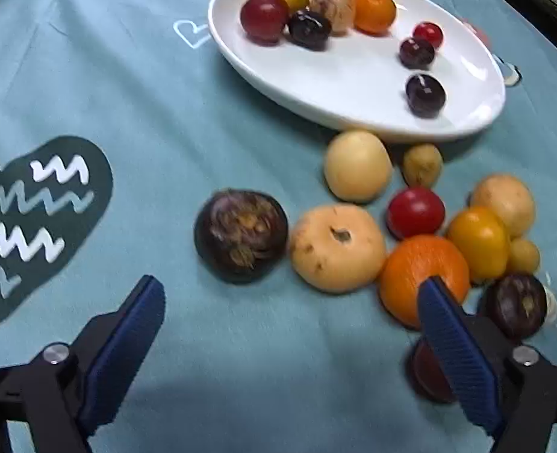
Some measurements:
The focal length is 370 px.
Which of the two, point (264, 134) or point (77, 187), is further from the camera? point (264, 134)
Tell me how far into the scene point (553, 122) sits, measured from the camera. 28.7 cm
If you measured from the camera, would point (242, 115) or point (397, 223) be closer? point (397, 223)
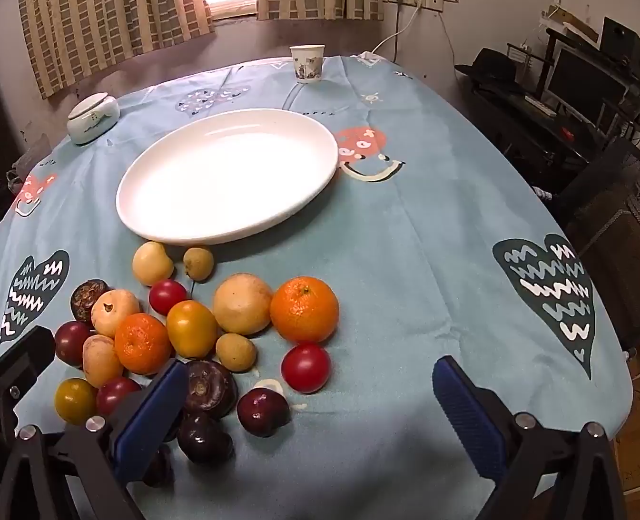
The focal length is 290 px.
Which of the two, point (414, 164) or point (450, 248), is further from the camera? point (414, 164)
Tell me how far into the scene point (340, 39) sits, measured from the camera. 97.5 cm
If you measured from the camera, would point (481, 66) or point (208, 257) be closer? point (208, 257)
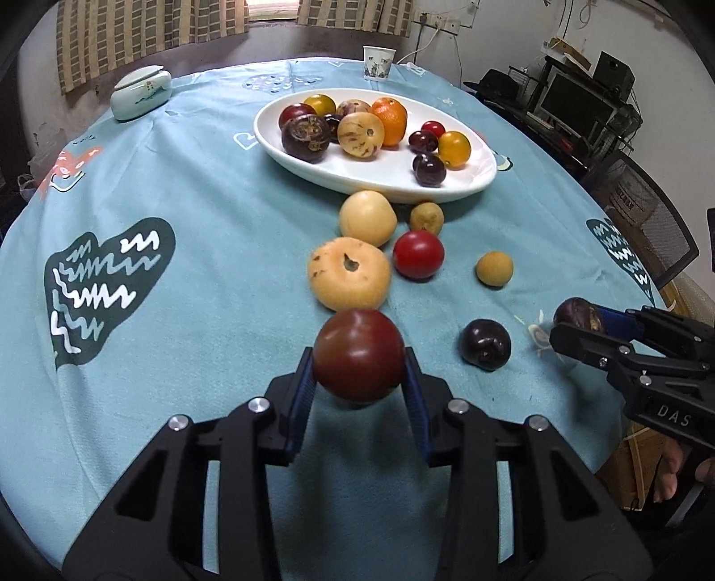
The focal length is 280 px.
Which of the two, point (582, 223) or point (290, 260), is further from the camera? point (582, 223)
Tell me how far into the scene point (483, 372) sits, measured from the camera. 14.3 cm
If you measured from the camera, would point (278, 211) or point (541, 346) be closer? point (541, 346)
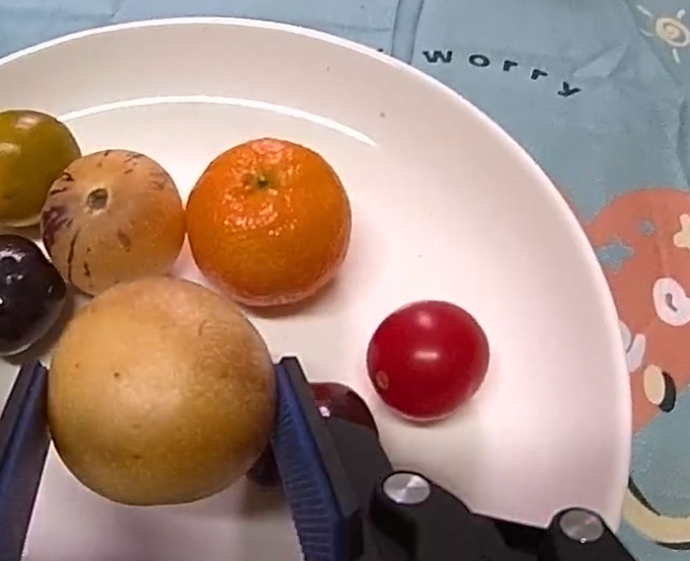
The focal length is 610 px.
Which of the two, point (45, 385) or point (247, 545), is further from the camera? point (247, 545)
Tell me how far into the scene point (430, 314) sits, measured from the camera. 15.1 cm
If you measured from the camera, would point (243, 229) or point (569, 66) be closer? point (243, 229)
